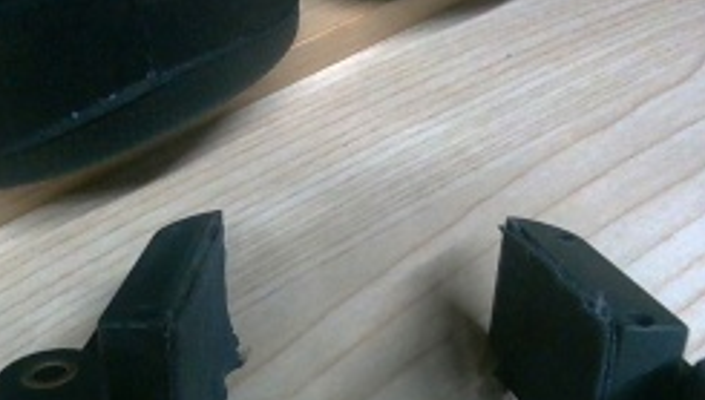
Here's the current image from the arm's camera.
[INFO] distance from camera to the point at <182, 194>: 0.121 metres
[INFO] viewer distance to the point at <185, 378>: 0.068 metres
[INFO] the point at <79, 329> camera distance: 0.104 metres
[INFO] the point at <481, 269> camera distance: 0.117 metres
[INFO] the point at <421, 73> z distance from camera: 0.144 metres
[INFO] front-most of the point at <107, 119>, the point at <643, 271>: the point at <107, 119>
